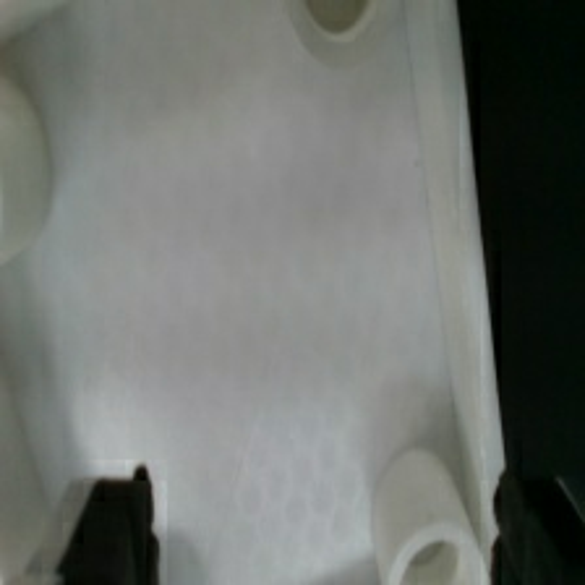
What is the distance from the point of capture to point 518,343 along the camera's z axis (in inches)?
5.90

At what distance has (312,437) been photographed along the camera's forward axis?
15.5cm

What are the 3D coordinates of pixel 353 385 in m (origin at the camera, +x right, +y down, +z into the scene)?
(0.021, 0.020, 0.152)

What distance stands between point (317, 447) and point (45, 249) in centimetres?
10.4

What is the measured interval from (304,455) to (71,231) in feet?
0.31

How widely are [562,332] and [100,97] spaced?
166 millimetres

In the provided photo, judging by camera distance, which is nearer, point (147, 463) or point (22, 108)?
point (22, 108)

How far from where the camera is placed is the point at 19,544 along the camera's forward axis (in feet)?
0.47

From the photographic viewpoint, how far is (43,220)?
13.8cm

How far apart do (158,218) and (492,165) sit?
0.373 ft

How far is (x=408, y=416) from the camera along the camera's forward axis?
15.4cm

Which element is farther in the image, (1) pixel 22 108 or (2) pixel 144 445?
(2) pixel 144 445

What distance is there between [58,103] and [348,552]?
0.451ft

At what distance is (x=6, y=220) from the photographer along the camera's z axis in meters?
0.12

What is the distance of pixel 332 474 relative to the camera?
0.16 m

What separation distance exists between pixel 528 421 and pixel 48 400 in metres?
0.18

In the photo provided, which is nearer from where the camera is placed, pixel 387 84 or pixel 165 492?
pixel 387 84

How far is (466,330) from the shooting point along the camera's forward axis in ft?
0.41

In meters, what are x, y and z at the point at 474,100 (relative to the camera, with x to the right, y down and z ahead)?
(0.058, -0.035, 0.136)

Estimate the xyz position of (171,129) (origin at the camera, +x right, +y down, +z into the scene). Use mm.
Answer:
(-41, -29, 136)

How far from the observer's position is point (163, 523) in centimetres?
16.0
